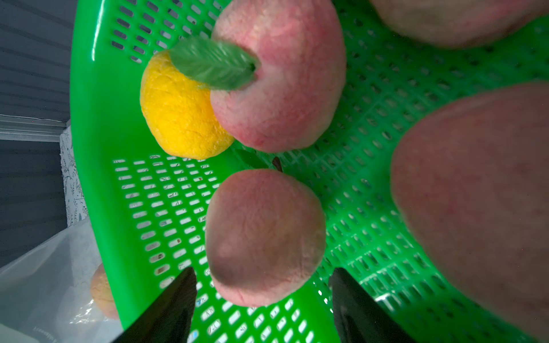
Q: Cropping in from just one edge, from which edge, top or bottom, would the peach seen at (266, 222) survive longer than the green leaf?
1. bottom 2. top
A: 2.
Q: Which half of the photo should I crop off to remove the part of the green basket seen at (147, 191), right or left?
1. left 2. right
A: 1.
